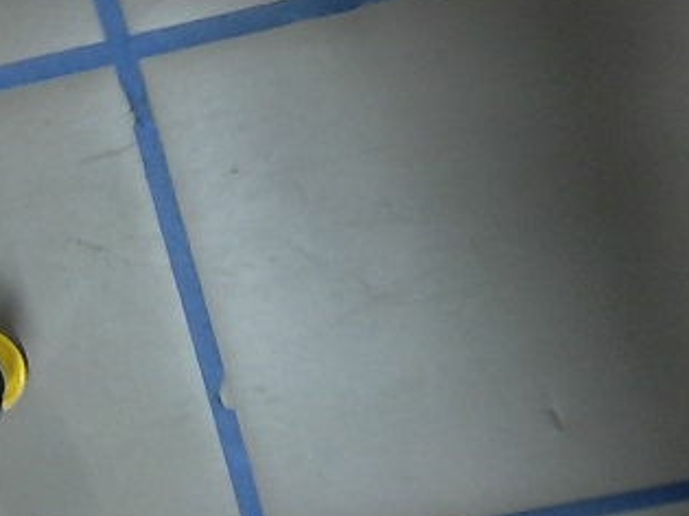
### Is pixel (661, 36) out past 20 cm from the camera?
Yes

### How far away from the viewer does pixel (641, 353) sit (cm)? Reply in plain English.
The camera's distance to pixel (641, 353) comes out to 38.9 cm.

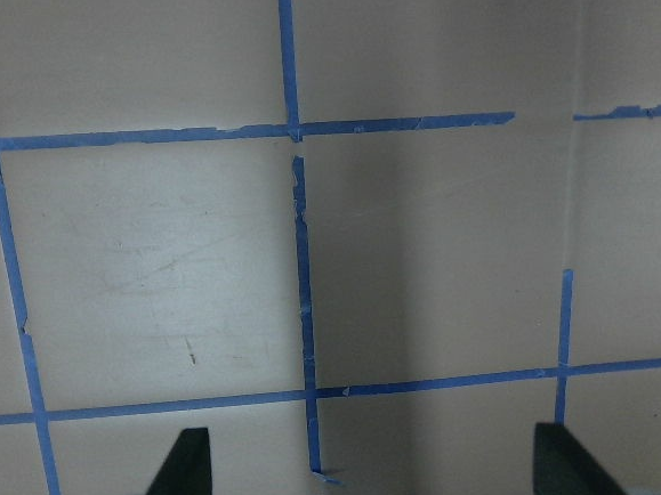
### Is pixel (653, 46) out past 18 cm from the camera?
Yes

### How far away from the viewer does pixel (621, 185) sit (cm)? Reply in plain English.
The camera's distance to pixel (621, 185) comes out to 47.0 cm.

